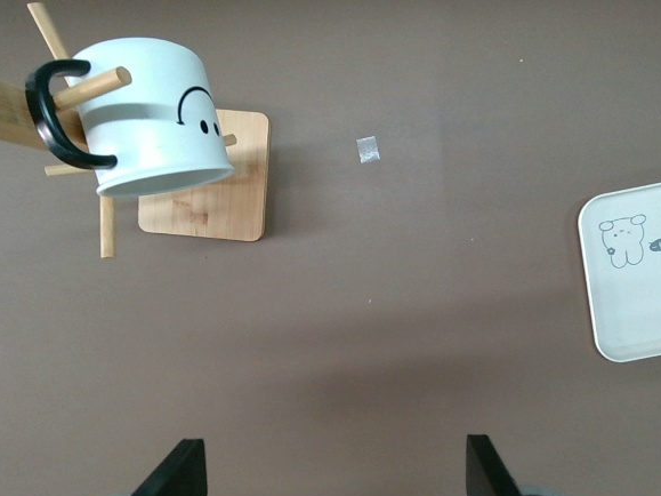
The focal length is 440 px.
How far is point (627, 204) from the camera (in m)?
0.554
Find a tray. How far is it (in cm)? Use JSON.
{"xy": [653, 239], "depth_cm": 55.9}
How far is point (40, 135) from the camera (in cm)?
25.3
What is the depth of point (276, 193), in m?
0.564
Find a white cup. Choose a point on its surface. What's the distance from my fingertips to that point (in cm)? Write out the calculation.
Where the fingertips would meet: at (339, 446), depth ~ 16.4 cm
White cup: at (153, 132), depth ~ 27.9 cm
Ahead = object depth - fingertip depth = 27.9 - 16.4 = 11.5 cm
Right of the fingertips ~ -12.5 cm
Down from the fingertips ~ -15.6 cm
Distance = sqrt(ahead**2 + right**2 + down**2) = sqrt(11.5**2 + (-12.5)**2 + (-15.6)**2) = 23.1 cm
